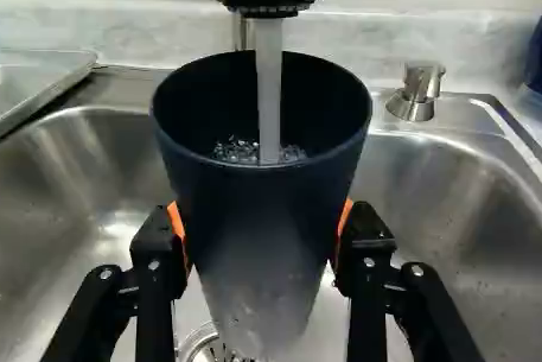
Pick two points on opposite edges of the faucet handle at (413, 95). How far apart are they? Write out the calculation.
Actual size ≈ 6.9 cm
Endpoints: (407, 120), (422, 61)
Apparent size = sqrt((422 - 407)^2 + (120 - 61)^2) = 61 px
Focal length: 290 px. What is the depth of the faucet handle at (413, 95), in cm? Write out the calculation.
Depth = focal length * actual size / apparent size = 290 * 6.9 / 61 = 32.8 cm
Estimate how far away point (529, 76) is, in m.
0.332
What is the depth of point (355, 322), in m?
0.101
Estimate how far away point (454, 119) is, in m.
0.335
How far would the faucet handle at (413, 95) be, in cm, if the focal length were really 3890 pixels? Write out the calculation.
Depth = focal length * actual size / apparent size = 3890 * 6.9 / 61 = 440.0 cm
